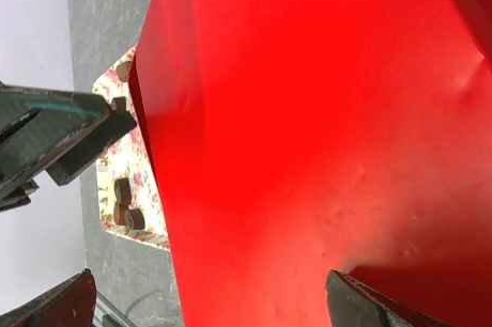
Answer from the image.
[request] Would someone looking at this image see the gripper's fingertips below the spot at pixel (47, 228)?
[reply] Yes
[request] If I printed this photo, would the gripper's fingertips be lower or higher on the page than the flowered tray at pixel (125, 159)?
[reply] Lower
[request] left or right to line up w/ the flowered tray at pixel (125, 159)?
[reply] Left
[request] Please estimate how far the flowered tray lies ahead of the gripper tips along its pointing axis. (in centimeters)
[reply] 33.1 cm
